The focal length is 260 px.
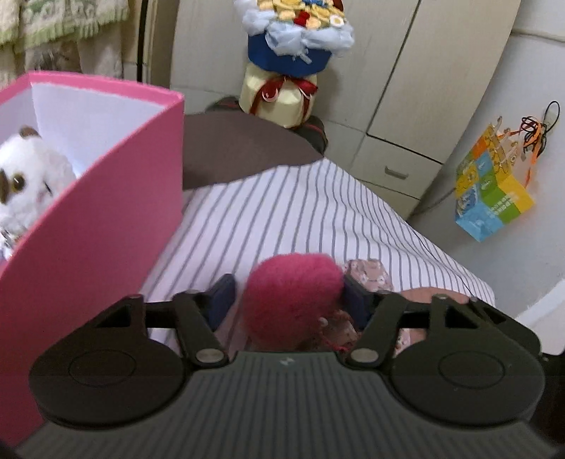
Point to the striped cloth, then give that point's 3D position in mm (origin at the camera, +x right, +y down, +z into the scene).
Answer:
(300, 212), at (14, -5, 248)

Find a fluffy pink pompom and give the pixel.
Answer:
(293, 300)

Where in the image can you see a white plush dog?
(25,184)

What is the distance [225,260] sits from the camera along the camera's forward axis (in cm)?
19.5

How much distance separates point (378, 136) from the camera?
842 millimetres

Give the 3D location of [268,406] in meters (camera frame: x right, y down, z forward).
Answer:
(-0.003, 0.038, 0.043)

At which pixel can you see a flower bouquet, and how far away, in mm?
(293,53), 460 mm

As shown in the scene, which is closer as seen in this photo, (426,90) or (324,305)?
(324,305)

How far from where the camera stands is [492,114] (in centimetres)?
62.8

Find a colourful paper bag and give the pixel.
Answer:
(491,191)

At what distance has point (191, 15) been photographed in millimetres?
600

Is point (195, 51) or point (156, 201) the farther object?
point (195, 51)

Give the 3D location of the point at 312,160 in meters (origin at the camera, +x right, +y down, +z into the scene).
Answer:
(0.037, -0.077, 0.349)

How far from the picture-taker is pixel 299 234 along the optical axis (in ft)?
0.754

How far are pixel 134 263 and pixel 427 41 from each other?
0.885 m

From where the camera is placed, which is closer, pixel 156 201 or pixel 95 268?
pixel 95 268

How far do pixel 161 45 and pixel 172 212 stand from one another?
1023 mm

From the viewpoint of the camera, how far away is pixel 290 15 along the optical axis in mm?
405

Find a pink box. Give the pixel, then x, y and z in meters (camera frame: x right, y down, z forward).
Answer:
[92, 219], at (-0.082, 0.001, 0.090)

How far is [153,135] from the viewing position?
0.120m

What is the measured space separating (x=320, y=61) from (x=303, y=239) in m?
0.467

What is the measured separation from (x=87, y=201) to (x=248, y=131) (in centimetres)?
29.3

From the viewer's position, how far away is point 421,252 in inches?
11.80
